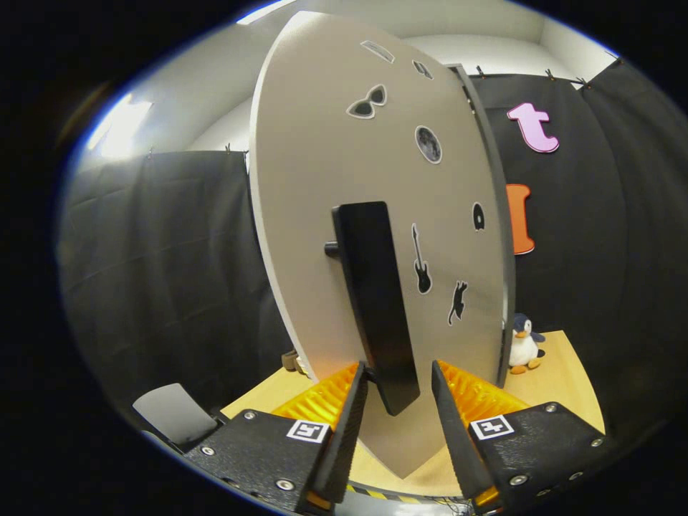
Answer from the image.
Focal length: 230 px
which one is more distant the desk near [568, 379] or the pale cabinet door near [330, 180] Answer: The desk is more distant.
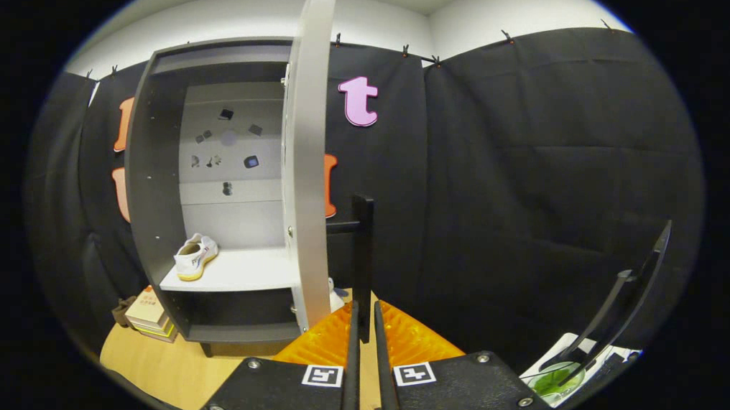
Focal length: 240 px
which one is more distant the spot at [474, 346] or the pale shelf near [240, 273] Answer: The spot at [474, 346] is more distant.
